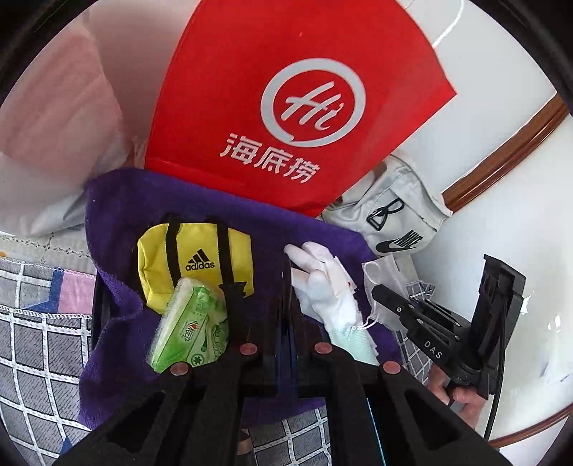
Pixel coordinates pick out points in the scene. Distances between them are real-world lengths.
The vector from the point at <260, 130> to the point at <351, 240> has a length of 8.3 inches.
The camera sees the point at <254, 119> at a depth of 5.8 inches.
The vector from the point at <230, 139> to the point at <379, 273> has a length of 7.9 inches.
